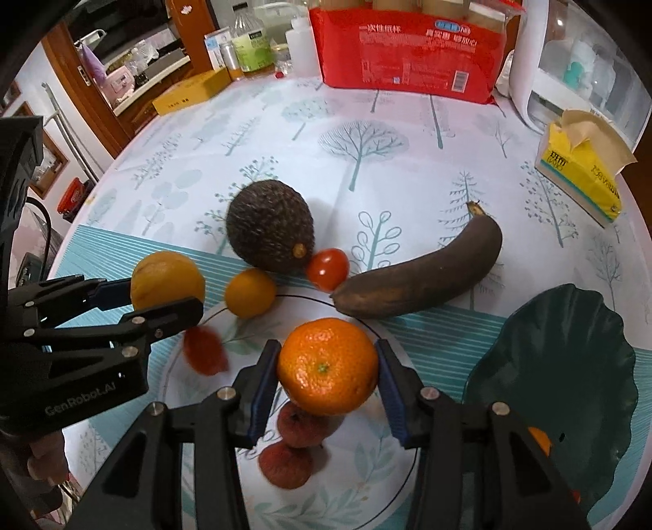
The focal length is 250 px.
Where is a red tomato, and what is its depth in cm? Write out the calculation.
Pixel: (327, 271)
Edge pixels: (313, 283), (344, 252)
Size in pixels = √((344 − 313)² + (283 − 252)²) = 44 px
True size ≈ 2.8 cm
Distance from the camera = focal length × true size / size in pixels = 250 × 2.8 / 44 = 15.9 cm
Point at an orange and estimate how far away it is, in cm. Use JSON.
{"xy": [327, 370], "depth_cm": 9.4}
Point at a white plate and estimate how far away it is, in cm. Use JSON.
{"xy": [365, 475], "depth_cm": 12.1}
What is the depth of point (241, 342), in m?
0.167
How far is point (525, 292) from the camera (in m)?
0.154
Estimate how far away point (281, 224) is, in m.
0.141
